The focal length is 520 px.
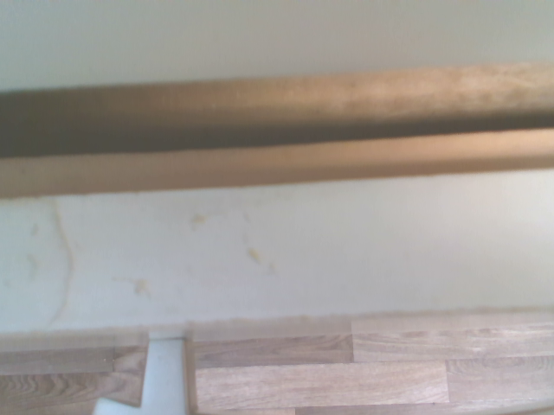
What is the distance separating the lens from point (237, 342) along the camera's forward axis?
2.783 ft

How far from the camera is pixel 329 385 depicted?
82.8cm

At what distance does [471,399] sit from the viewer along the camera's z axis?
0.819 metres

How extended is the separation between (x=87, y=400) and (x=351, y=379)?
0.413 meters

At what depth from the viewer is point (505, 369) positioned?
2.720ft

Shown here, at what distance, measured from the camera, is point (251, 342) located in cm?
84.8

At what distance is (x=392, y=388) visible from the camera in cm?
82.5

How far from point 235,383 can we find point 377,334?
0.241 metres

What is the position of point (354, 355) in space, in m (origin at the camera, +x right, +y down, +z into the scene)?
(0.122, 0.243, 0.840)

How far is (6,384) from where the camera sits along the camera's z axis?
0.837 m

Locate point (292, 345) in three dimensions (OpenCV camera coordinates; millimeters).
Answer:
(22, 228, 845)

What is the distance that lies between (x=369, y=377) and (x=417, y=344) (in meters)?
0.094

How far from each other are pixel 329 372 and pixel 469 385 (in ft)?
0.714

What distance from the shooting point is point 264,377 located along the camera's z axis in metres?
0.833

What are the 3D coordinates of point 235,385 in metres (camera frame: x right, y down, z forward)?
(-0.066, 0.286, 0.831)

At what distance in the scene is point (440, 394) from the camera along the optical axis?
0.822 m

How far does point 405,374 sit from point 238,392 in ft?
0.865

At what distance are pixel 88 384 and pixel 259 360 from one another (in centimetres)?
26.9
